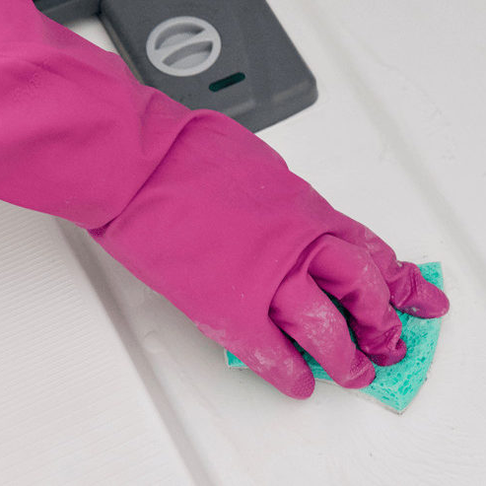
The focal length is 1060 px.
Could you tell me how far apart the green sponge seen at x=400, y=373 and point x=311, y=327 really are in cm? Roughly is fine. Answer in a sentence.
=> A string stretched from the green sponge seen at x=400, y=373 to point x=311, y=327 would measure 6 cm.
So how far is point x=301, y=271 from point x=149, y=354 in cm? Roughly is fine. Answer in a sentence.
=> Between point x=301, y=271 and point x=149, y=354, the distance is 11 cm.
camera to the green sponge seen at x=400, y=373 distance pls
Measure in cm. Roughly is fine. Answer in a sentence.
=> The distance from the camera to the green sponge seen at x=400, y=373 is 56 cm.
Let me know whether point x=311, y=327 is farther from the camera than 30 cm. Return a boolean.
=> true
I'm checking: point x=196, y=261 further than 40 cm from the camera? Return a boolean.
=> true
